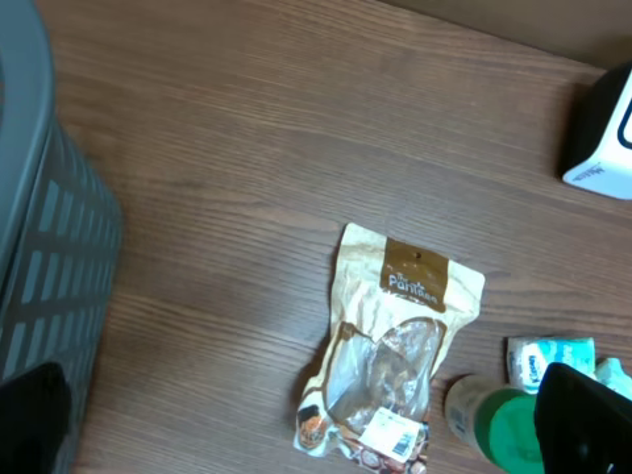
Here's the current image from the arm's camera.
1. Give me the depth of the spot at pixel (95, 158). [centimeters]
I'd estimate 41.7 centimeters.
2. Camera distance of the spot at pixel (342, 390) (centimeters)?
40.7 centimeters.
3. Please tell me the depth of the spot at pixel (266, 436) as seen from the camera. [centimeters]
Estimated at 41.1 centimeters.
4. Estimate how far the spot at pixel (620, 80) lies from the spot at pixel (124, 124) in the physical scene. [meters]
I'd say 0.491 meters.
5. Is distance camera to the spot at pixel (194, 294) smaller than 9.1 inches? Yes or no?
no
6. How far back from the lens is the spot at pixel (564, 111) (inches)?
19.6 inches, roughly.
